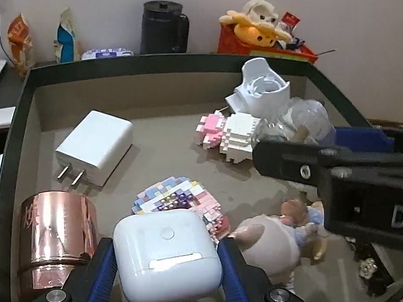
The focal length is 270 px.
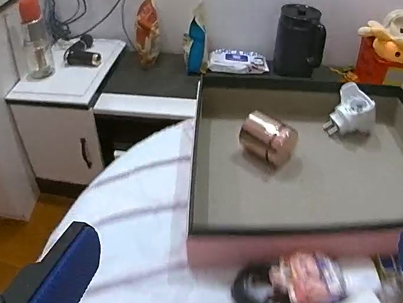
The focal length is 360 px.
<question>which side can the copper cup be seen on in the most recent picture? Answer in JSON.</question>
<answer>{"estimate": "right"}</answer>
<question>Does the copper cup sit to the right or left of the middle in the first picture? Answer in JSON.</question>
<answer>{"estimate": "left"}</answer>
